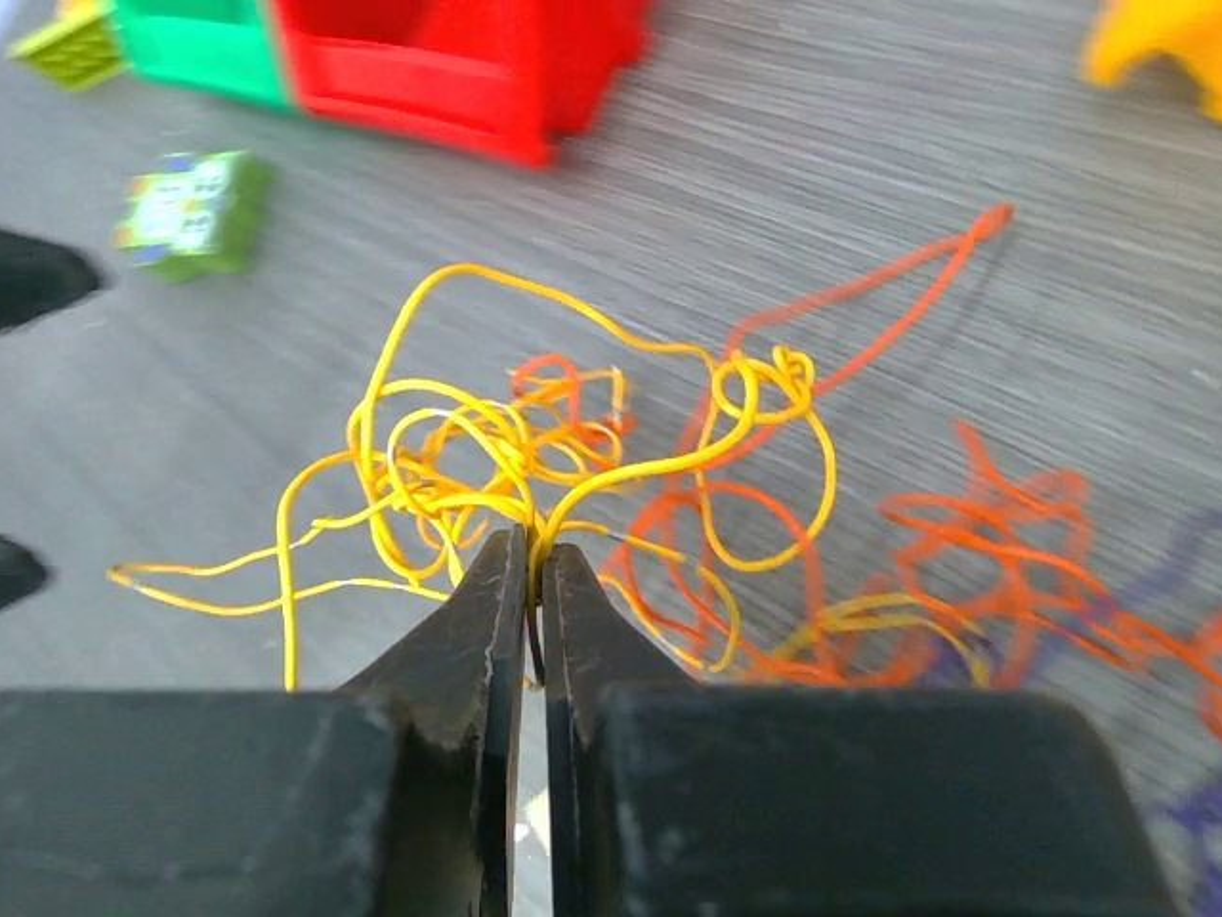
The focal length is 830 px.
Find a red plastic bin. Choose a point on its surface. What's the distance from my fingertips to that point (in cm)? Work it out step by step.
Where the fingertips would meet: pixel (533, 555), depth ≈ 14.9 cm
Red plastic bin: pixel (476, 75), depth ≈ 25.0 cm
Ahead = object depth − fingertip depth = 25.0 − 14.9 = 10.1 cm
Right of the fingertips ≈ -2.0 cm
Down from the fingertips ≈ -13.4 cm
Straight-line distance = √(ahead² + right² + down²) = √(10.1² + (-2.0)² + (-13.4)²) = 16.9 cm
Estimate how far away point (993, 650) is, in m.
0.19
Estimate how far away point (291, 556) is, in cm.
29.6
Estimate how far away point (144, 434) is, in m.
0.35
